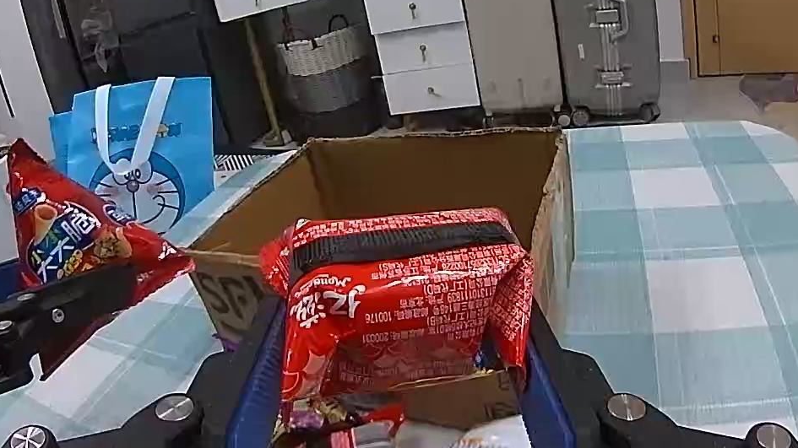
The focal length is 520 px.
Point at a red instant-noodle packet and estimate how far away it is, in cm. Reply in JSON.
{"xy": [395, 299], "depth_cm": 10.2}
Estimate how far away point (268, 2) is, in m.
2.22
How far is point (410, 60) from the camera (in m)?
2.33
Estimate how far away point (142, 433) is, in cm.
6.6
